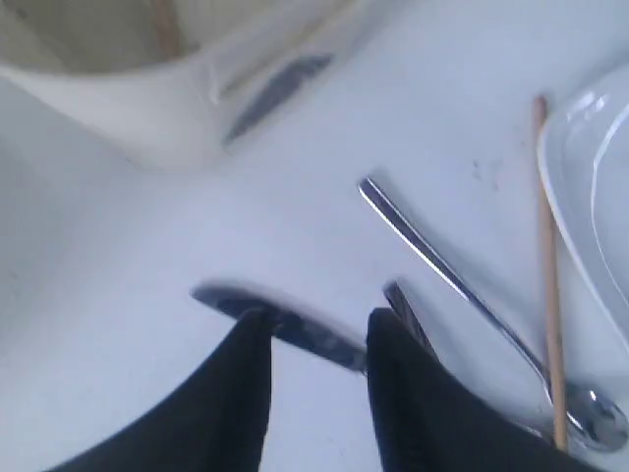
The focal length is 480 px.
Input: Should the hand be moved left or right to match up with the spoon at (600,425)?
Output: The spoon at (600,425) is positioned to the gripper's right.
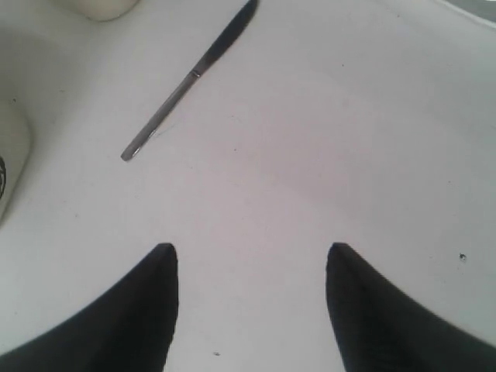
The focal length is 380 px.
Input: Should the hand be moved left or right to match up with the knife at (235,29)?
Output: The knife at (235,29) is positioned to the gripper's left.
